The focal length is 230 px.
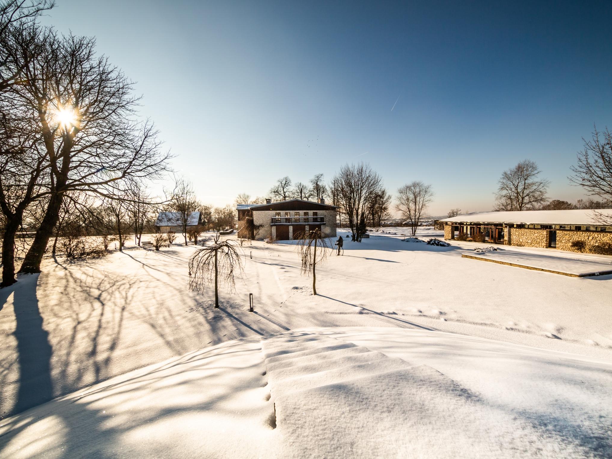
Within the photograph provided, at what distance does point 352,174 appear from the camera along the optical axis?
3233 centimetres

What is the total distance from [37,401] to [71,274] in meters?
11.6

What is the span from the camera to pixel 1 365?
4.99 meters

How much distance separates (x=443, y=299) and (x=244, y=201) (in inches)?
2534

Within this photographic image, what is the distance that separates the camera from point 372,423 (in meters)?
1.79

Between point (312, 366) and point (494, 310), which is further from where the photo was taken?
point (494, 310)

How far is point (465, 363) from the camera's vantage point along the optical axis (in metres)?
3.01

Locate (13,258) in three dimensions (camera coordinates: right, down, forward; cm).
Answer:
(-1154, 115, 939)

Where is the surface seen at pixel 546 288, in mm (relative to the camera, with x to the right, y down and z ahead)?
(10271, 2524, 9415)

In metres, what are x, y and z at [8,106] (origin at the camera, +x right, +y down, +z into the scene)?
(-9.47, -3.95, 7.58)

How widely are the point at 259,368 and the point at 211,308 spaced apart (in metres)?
5.57

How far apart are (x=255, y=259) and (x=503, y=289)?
15.5 m

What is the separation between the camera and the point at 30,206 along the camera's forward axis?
8756 mm

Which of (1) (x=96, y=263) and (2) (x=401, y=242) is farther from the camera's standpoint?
(2) (x=401, y=242)

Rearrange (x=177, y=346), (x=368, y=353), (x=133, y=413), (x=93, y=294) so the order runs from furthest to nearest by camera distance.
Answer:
1. (x=93, y=294)
2. (x=177, y=346)
3. (x=368, y=353)
4. (x=133, y=413)

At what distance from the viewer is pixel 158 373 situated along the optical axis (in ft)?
13.8

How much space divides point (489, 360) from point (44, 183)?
14145mm

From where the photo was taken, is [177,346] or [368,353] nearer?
[368,353]

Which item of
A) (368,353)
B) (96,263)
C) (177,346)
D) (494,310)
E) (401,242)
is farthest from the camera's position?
(401,242)

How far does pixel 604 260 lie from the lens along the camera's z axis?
15172 millimetres

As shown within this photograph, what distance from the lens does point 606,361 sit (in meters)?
4.43

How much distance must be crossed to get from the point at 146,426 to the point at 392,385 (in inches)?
91.9

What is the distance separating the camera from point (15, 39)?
25.1 ft
